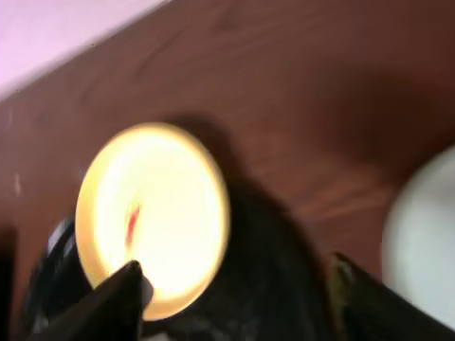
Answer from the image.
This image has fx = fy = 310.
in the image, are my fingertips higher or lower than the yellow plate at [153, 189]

lower

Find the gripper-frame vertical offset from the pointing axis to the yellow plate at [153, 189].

down: 84 millimeters

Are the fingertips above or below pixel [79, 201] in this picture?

below

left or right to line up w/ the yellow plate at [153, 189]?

left

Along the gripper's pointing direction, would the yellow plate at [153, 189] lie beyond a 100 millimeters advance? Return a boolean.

true

